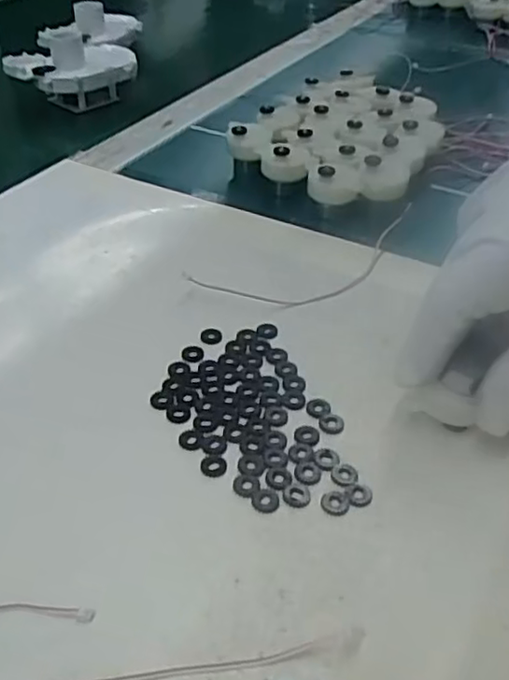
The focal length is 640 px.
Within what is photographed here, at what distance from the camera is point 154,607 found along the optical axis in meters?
0.210

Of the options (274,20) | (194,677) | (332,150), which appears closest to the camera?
(194,677)

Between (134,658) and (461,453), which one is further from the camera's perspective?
(461,453)

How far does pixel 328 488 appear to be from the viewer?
0.823 feet

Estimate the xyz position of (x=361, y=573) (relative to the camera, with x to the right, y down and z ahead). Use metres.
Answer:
(0.038, 0.083, 0.223)

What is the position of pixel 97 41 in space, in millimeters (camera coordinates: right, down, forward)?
(-140, -265, 577)

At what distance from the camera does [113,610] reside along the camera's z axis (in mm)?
208

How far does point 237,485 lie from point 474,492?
93 mm

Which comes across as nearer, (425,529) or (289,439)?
(425,529)

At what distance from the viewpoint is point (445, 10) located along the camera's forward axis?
2.420 ft

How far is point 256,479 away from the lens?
0.826ft

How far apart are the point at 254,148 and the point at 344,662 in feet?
1.089

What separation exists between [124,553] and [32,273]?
0.696ft

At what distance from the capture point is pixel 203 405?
283mm

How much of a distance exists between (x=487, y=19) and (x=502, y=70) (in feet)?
0.400

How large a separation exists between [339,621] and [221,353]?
5.53 inches

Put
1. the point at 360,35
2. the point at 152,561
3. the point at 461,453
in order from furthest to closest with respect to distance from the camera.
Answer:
the point at 360,35
the point at 461,453
the point at 152,561

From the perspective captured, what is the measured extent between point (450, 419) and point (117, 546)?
0.475 feet

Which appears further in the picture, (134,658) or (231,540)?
(231,540)

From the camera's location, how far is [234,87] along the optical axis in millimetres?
591

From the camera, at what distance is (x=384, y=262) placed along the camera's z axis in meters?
0.369

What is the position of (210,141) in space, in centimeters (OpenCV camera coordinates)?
(-3.5, -15.6, 51.1)

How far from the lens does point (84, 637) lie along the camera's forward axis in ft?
0.658
